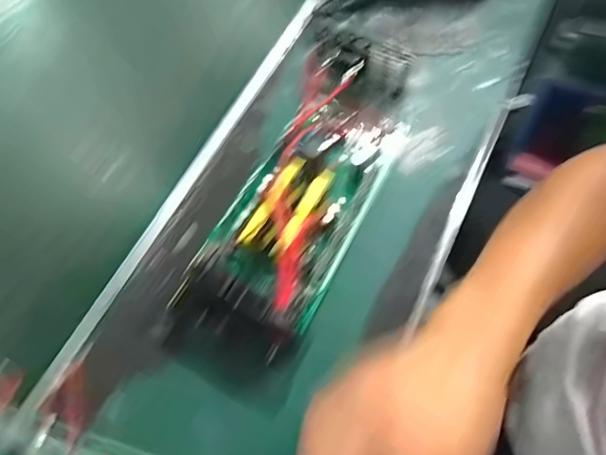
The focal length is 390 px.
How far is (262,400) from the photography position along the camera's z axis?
0.354 metres

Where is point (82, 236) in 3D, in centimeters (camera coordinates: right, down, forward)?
(-46.6, 1.9, 82.4)

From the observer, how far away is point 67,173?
2.601 feet

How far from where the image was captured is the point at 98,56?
721 millimetres

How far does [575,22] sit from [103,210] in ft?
5.052

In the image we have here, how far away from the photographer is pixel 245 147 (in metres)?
0.457

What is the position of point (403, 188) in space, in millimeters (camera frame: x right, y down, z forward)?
(106, -41, 417)

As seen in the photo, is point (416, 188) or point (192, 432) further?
point (416, 188)

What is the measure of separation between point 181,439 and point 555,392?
34.1 cm

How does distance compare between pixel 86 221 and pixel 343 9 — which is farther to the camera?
pixel 86 221

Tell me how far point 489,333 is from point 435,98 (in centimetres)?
29.7

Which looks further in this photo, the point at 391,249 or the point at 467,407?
the point at 391,249

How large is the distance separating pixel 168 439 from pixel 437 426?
0.785 ft

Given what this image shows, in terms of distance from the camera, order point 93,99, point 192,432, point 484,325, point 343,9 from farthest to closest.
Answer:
point 93,99
point 343,9
point 192,432
point 484,325

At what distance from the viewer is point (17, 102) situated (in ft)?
2.350

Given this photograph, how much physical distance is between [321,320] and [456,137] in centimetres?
25.4

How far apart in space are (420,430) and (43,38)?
2.726 feet

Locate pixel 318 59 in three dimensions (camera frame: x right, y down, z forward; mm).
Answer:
(18, -192, 448)

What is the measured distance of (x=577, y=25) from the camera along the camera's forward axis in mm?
1301

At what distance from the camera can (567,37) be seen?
1.357m

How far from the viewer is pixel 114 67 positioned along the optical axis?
736 mm

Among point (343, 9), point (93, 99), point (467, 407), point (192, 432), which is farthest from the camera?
point (93, 99)

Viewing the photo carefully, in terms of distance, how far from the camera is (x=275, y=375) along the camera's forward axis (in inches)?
14.21
